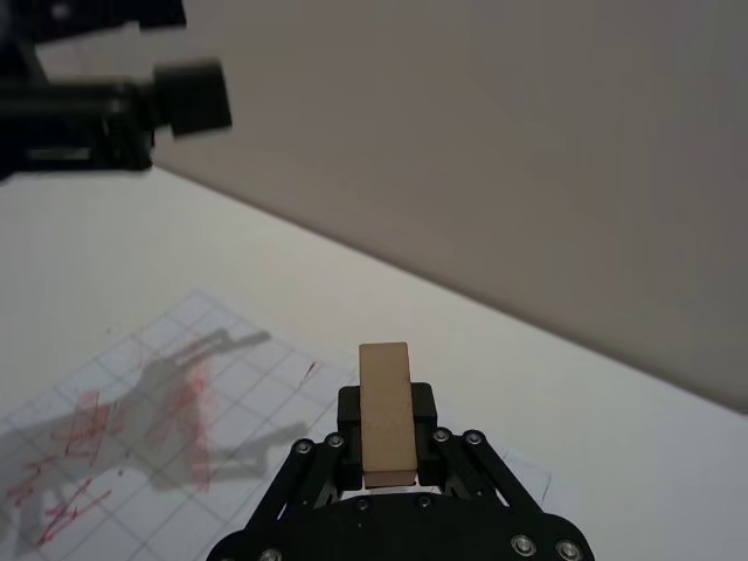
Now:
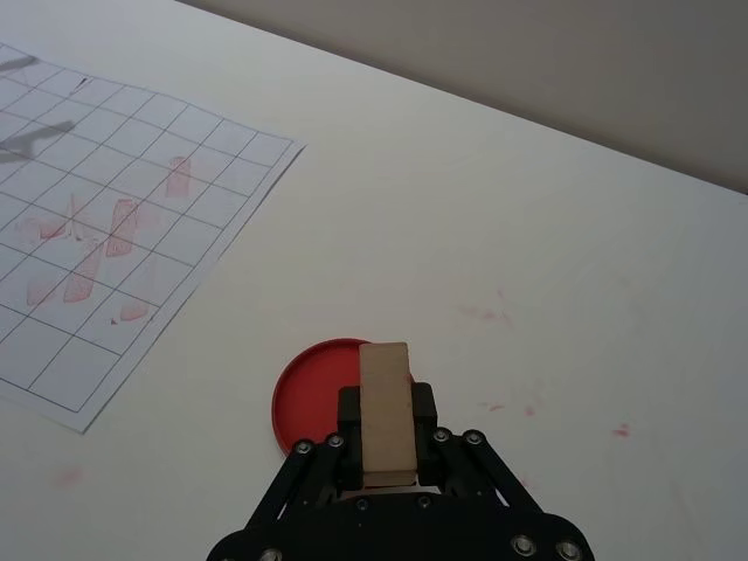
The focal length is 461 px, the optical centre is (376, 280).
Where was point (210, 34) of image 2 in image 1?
[434, 313]
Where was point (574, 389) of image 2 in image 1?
out of view
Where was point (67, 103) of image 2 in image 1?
[297, 397]
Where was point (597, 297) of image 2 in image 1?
out of view
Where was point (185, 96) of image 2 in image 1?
hidden
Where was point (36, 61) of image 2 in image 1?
[269, 338]
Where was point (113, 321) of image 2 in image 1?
out of view
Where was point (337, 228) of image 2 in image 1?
out of view
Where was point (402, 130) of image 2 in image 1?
[677, 470]
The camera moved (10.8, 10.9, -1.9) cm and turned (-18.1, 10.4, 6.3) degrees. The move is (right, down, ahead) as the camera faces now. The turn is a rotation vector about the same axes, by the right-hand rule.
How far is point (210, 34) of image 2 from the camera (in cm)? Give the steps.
In image 1: (434, 313)
Lens distortion: small
Corrected for the turn = (434, 313) rotated by (18.1, -10.4, -6.3) degrees = (345, 163)
Disparity in x = 345 − 210 = 135 px
Pixels from centre = 345 − 376 = -31 px
Depth = (focal length × move right − pixels from centre × move ahead) / disparity = (461 × 10.8 − (-31) × (-1.9)) / 135 = (4978.8 − 58.9) / 135 = 4919.9 / 135 = 36.4 cm
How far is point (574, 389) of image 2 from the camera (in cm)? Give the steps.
In image 1: out of view, so can't triangulate
Depth by eye ≈ 22.6 cm
